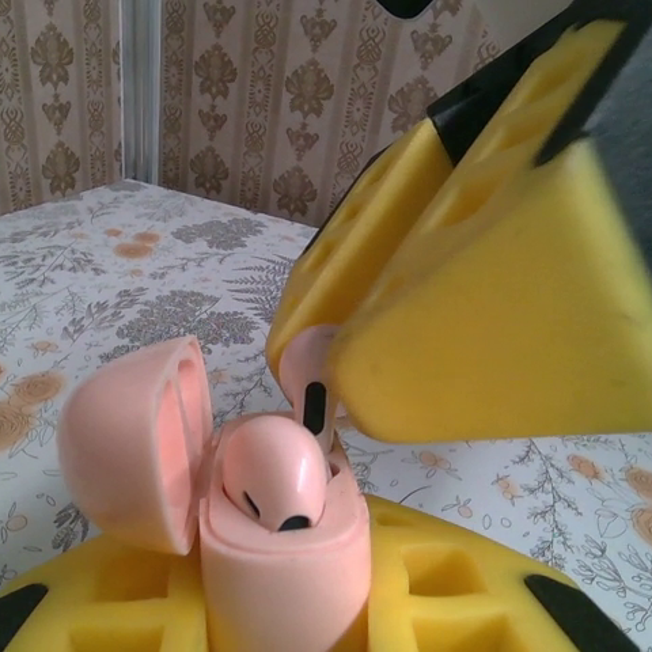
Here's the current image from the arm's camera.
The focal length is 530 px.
Starting at the earbud at (275, 465) in the picture, which direction, right or left, leads horizontally to the lid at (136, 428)?
left

Suppose the lid gets packed so it sits right over the earbud at (275, 465). In the photo, does the lid move left or right?
right

